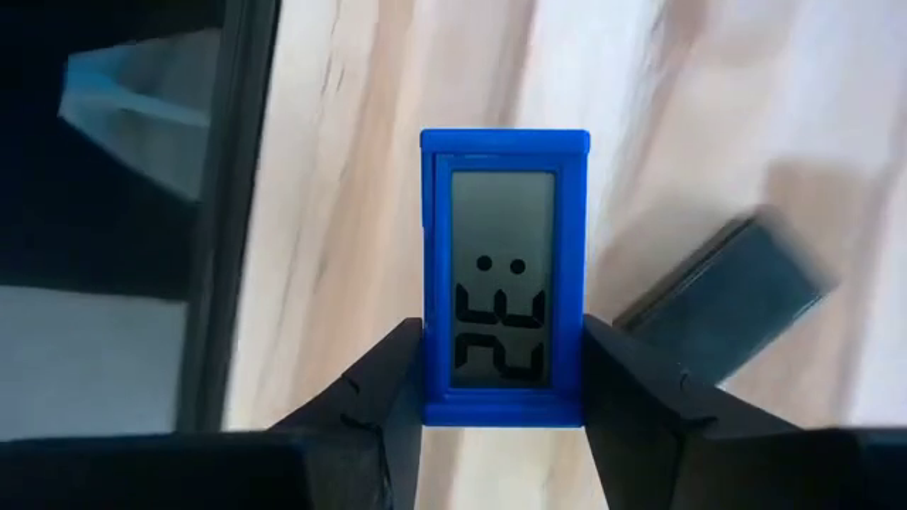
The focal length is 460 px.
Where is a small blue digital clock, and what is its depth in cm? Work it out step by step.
Position in the image: (506, 276)
Endpoints: (505, 129), (505, 427)
Size in the image = 427 - 129 = 298 px
True size ~ 5.9 cm
Distance = focal length * true size / size in the image = 460 * 5.9 / 298 = 9.1 cm
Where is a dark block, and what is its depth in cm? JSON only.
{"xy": [726, 303], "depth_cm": 14.4}
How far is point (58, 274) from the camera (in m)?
0.192
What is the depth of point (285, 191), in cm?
17.4
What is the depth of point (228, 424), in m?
0.181
